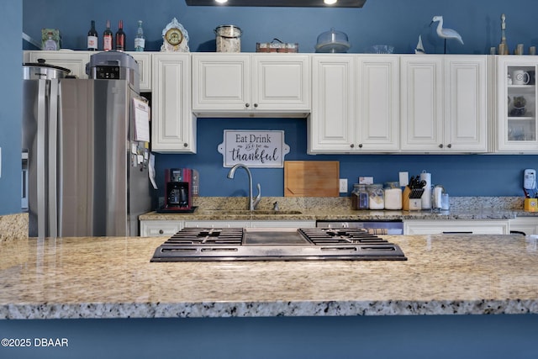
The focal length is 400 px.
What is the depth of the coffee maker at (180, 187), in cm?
313.7
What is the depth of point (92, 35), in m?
3.252
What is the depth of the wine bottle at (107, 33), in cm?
328.7
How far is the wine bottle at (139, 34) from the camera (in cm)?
330.1
